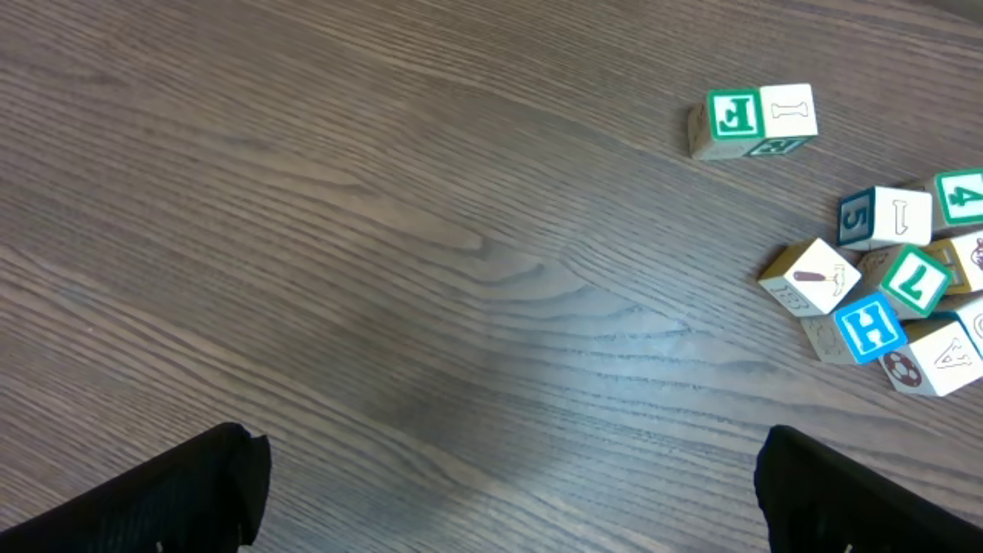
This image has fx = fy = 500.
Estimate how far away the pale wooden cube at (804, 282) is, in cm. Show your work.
True span ~ 3.8 cm
Opposite edges: (785, 305), (833, 251)
Span in pixels = sqrt((833 - 785)**2 + (305 - 251)**2) = 72 px
Depth = focal length * true span / span in pixels = 500 * 3.8 / 72 = 26.4 cm
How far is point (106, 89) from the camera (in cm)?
31.6
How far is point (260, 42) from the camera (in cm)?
31.9
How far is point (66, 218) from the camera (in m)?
0.31
